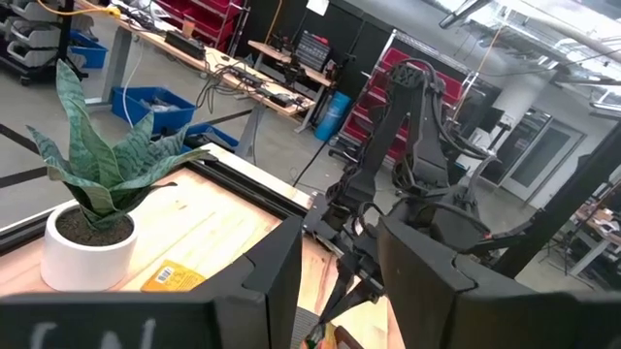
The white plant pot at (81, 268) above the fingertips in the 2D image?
No.

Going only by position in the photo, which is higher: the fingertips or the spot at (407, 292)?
The fingertips.

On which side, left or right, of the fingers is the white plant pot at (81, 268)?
Left.

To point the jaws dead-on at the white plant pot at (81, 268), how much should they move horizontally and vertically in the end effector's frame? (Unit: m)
0.277 metres to the left; 0.164 metres down.

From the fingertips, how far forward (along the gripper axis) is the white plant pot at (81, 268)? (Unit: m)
Approx. 0.202 metres.

